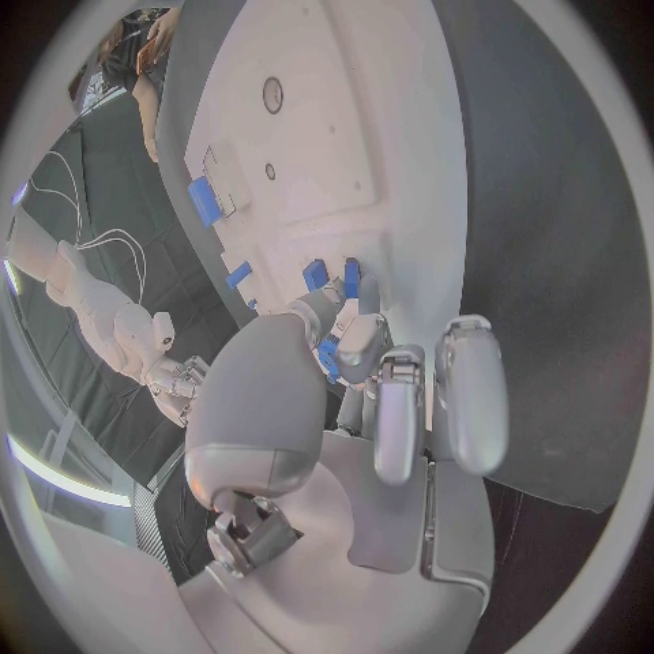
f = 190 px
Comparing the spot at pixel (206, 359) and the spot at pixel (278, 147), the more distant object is the spot at pixel (206, 359).
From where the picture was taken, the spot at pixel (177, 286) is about 84.4 cm away.
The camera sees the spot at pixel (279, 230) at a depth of 17.6 cm.
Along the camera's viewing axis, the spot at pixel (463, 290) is 10.0 cm out.
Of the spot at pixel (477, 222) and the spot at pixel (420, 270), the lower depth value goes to the spot at pixel (477, 222).
